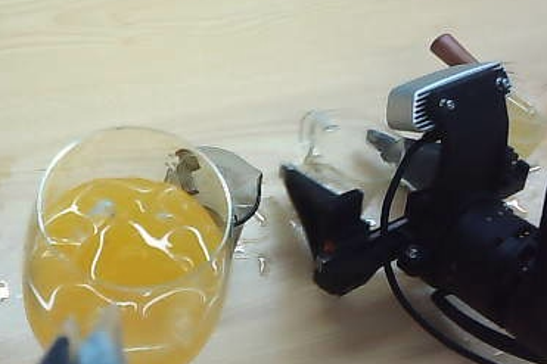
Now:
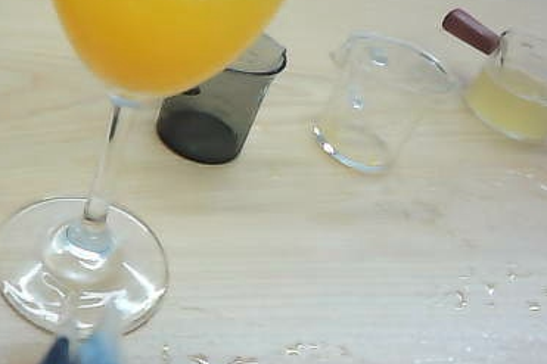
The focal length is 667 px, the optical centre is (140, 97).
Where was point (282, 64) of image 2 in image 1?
[257, 202]
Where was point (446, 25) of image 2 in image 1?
[433, 49]
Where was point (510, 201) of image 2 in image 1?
hidden
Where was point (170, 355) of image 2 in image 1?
out of view
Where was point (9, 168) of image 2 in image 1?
hidden
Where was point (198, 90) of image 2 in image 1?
hidden
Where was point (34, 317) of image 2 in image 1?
out of view
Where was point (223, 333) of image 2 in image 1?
out of view
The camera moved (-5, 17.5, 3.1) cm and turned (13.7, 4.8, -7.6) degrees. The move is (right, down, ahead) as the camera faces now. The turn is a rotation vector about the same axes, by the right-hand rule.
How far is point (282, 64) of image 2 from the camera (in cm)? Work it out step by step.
In image 1: (257, 202)
Lens distortion: small
Corrected for the turn = (257, 202) rotated by (-13.7, -4.8, 7.6) degrees = (180, 385)
Parallax in y = 385 - 64 = 321 px
Pixels from centre = 385 - 97 = 288 px
Depth = (focal length × move down - pixels from centre × move ahead) / parallax = (667 × 17.5 - 288 × 3.1) / 321 = (11672.5 - 892.8) / 321 = 10779.7 / 321 = 33.6 cm
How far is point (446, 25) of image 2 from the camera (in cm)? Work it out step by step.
In image 1: (433, 49)
Lens distortion: small
Corrected for the turn = (433, 49) rotated by (-13.7, -4.8, 7.6) degrees = (366, 243)
Parallax in y = 243 - 25 = 218 px
Pixels from centre = 243 - 97 = 146 px
Depth = (focal length × move down - pixels from centre × move ahead) / parallax = (667 × 17.5 - 146 × 3.1) / 218 = (11672.5 - 452.6) / 218 = 11219.9 / 218 = 51.5 cm
